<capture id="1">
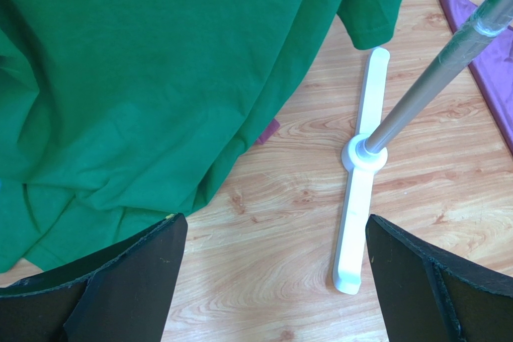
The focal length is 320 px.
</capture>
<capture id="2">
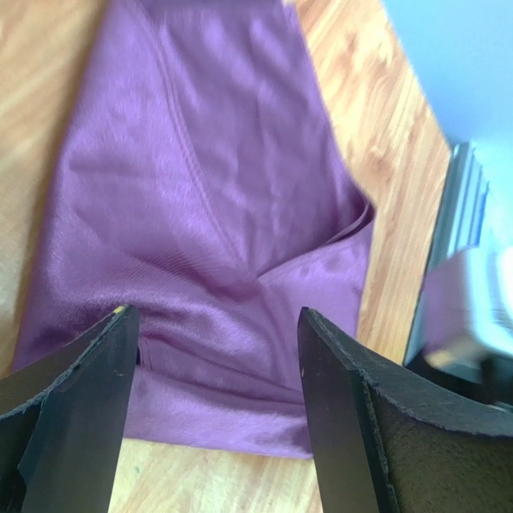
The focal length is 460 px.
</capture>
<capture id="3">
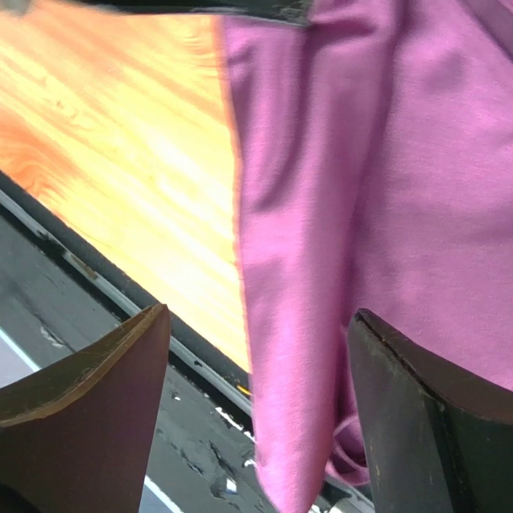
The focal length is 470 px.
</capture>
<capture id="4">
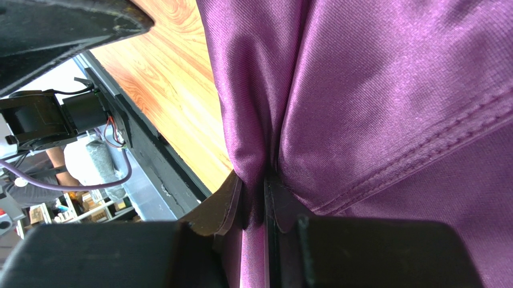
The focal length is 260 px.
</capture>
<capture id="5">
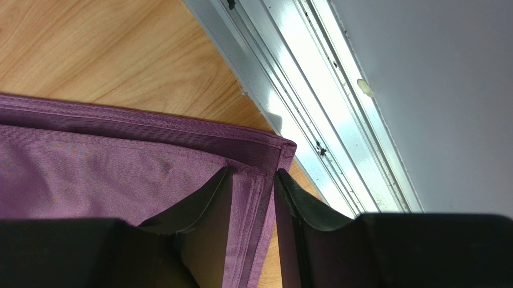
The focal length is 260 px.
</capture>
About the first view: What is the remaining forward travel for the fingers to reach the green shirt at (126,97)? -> 17.5 cm ahead.
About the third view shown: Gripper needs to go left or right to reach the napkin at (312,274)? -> Going by the photo, right.
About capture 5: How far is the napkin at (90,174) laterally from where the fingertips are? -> Approximately 9.6 cm to the left.
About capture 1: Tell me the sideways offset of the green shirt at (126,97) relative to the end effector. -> Probably 14.4 cm to the left.
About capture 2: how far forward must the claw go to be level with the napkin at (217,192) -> About 11.1 cm.
